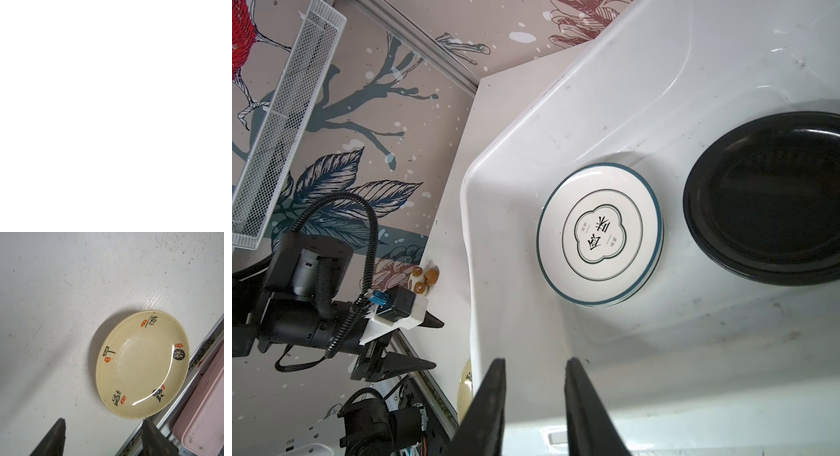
lateral correction for the pink tray at (220, 397): 20.1 centimetres right
forward TCP travel left to the pink tray at (220, 397): 10.2 centimetres
